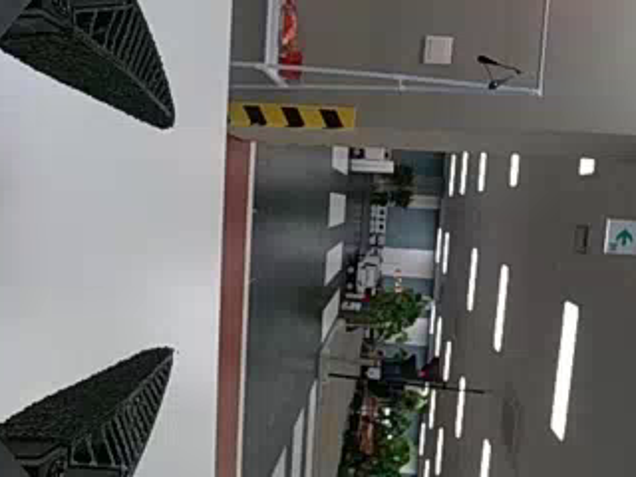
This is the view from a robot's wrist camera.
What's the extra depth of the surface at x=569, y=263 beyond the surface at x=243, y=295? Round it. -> 2 feet
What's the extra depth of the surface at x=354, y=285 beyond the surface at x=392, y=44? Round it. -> 25 feet
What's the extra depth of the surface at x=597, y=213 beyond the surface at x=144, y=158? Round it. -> 10 feet
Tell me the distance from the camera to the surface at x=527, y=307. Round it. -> 16 feet
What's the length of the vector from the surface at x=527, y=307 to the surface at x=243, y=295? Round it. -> 12 feet
